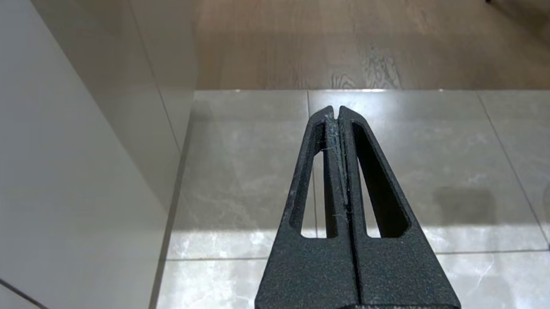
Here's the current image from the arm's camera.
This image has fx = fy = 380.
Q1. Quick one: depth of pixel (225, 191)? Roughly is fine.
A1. 109 centimeters

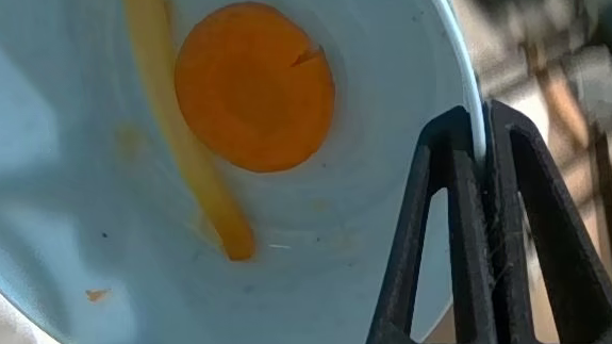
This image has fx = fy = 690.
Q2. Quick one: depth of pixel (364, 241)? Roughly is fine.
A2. 19 centimeters

